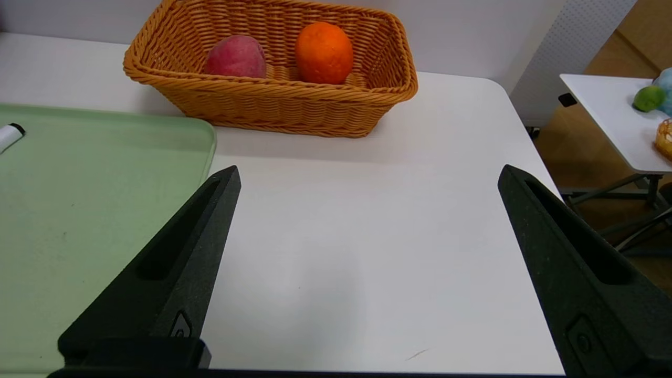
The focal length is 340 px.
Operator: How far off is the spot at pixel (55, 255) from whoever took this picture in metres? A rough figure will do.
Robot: Somewhere near 0.28 m.
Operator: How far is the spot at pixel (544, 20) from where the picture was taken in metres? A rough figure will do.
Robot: Maybe 0.50 m.
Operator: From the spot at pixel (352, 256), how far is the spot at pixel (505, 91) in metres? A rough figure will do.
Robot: Looks like 0.39 m.
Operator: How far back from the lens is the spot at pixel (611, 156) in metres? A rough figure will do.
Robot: Maybe 1.70 m.
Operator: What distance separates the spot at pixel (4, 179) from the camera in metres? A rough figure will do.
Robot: Estimated at 0.32 m.
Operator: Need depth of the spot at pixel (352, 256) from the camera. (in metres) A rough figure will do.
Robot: Somewhere near 0.32 m.
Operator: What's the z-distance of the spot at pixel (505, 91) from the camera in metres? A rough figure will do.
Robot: Close to 0.53 m.
